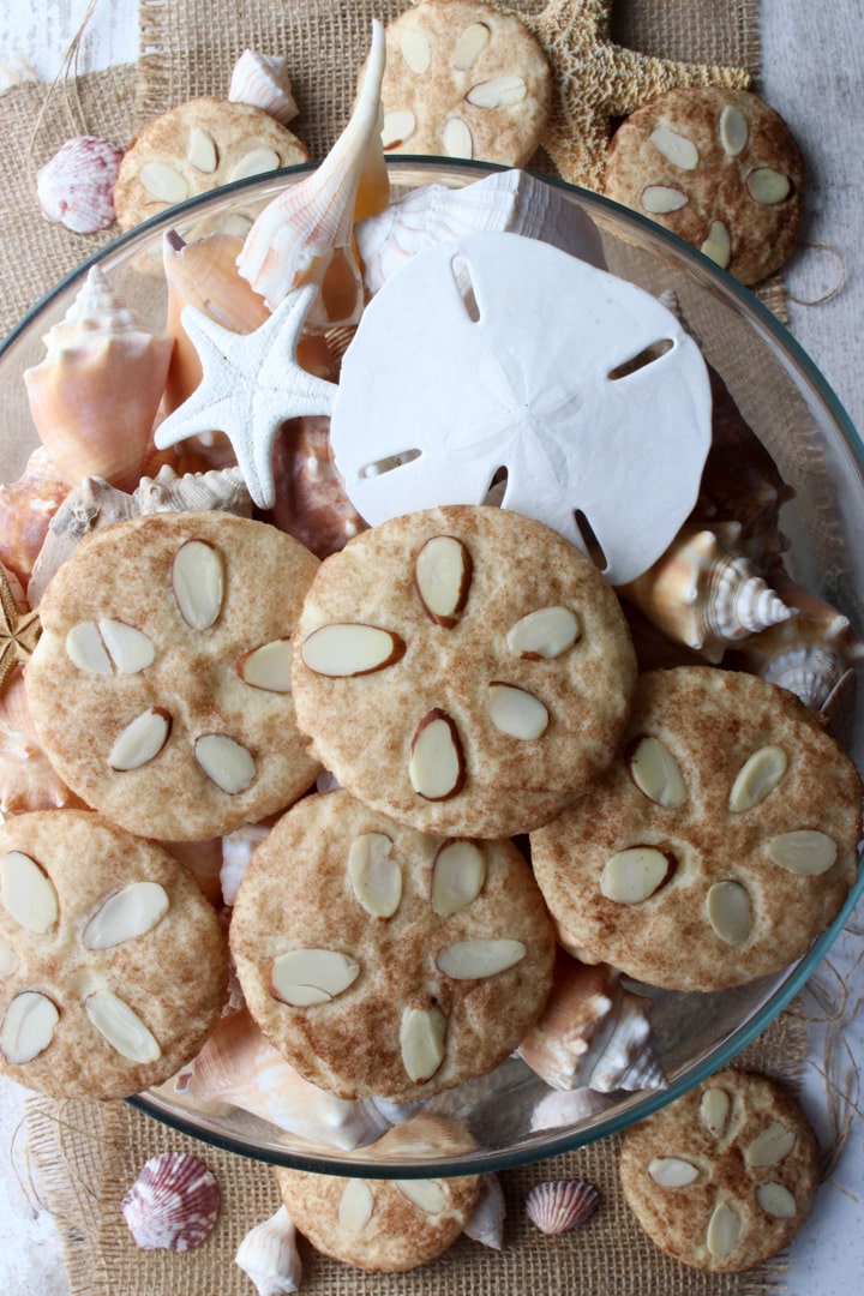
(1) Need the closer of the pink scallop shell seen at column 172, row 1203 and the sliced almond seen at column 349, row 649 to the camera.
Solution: The sliced almond.
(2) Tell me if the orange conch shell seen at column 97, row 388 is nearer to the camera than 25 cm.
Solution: No.
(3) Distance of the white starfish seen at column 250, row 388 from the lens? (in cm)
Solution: 43.9 cm.
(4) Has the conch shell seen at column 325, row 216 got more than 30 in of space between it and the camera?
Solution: No.
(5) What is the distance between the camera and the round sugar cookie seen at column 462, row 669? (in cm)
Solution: 41.3 cm.
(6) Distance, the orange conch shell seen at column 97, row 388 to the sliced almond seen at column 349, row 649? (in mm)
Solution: 103 mm.
